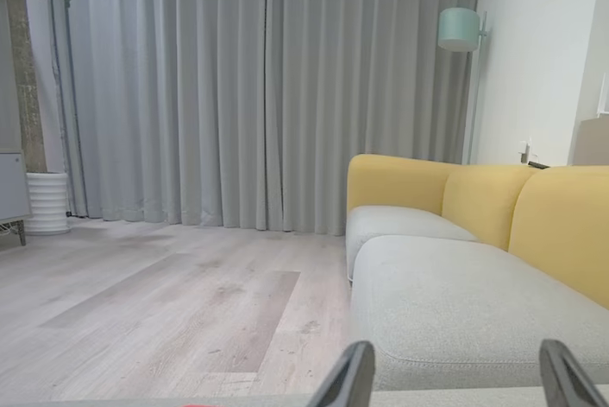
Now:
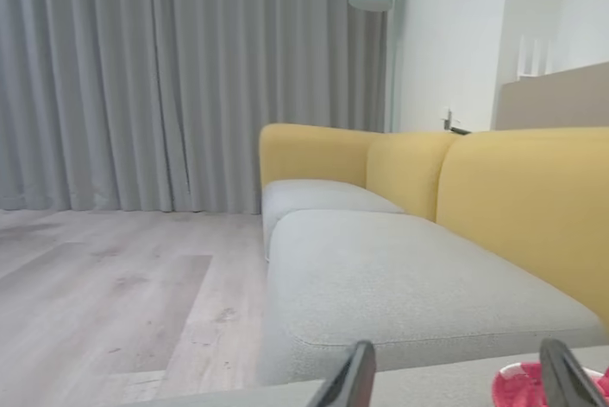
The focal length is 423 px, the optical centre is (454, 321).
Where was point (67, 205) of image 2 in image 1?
[178, 219]
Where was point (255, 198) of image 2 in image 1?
[340, 221]
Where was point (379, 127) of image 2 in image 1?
[458, 159]
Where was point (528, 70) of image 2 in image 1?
[608, 108]
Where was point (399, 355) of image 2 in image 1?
[475, 376]
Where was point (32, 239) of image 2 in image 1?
[149, 249]
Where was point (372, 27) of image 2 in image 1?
[457, 66]
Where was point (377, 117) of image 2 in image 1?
[456, 150]
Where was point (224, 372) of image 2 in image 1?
[306, 379]
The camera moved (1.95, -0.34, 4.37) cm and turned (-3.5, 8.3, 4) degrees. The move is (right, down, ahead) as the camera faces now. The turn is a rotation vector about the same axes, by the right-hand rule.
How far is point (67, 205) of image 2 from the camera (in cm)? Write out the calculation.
Same point in image 1: (178, 219)
Lens distortion: too large to triangulate
Estimated depth ~ 273.0 cm
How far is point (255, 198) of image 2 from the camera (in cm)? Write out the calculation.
Same point in image 1: (340, 221)
Lens distortion: small
Without the rotation = (340, 221) rotated by (3.5, -8.3, -4) degrees = (260, 198)
Shift in x = 260 - 255 = 5 px, too small to triangulate
Estimated depth ~ 318.9 cm
